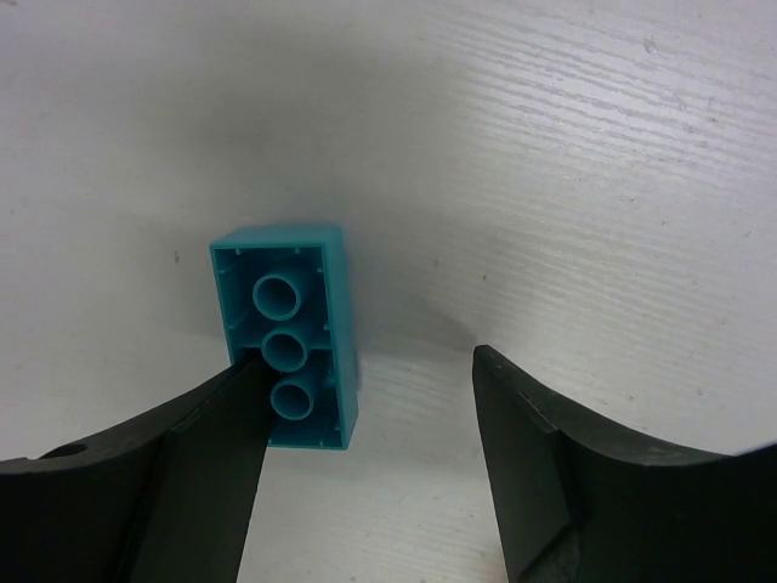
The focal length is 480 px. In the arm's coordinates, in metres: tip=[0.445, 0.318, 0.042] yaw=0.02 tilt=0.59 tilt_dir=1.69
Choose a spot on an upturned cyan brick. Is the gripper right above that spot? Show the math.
Upturned cyan brick: pixel (285, 352)
Where the gripper would land: (376, 347)
Offset right in the picture ≈ -0.023 m
Offset up in the picture ≈ 0.008 m
Picture right, in the arm's axes = (cos(yaw), sin(yaw)) = (cos(0.02), sin(0.02)) = (1.000, 0.020)
Picture up, in the arm's axes = (-sin(yaw), cos(yaw)) = (-0.020, 1.000)
Move = offset right × picture right + offset up × picture up = -0.023 × (1.000, 0.020) + 0.008 × (-0.020, 1.000) = (-0.023, 0.008) m
Goal = tip + move = (0.445, 0.318) + (-0.023, 0.008) = (0.422, 0.326) m
Length of the move = √((-0.023)² + 0.008²) = 0.024 m
Lined up (within 0.02 m)? 0.024 ≥ 0.02, so no
